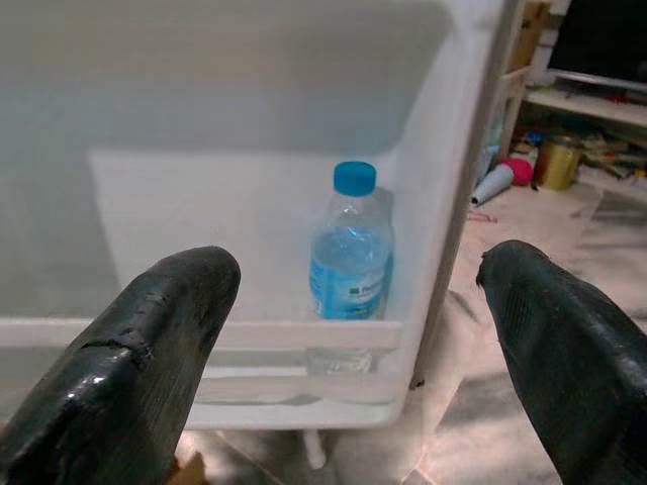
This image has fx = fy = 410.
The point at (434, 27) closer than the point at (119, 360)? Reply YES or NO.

NO.

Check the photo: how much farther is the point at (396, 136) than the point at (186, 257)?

About 203 millimeters.

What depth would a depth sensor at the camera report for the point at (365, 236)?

About 299 millimeters.

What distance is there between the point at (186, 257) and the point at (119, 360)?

About 32 millimeters.

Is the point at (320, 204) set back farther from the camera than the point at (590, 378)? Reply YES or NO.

YES.

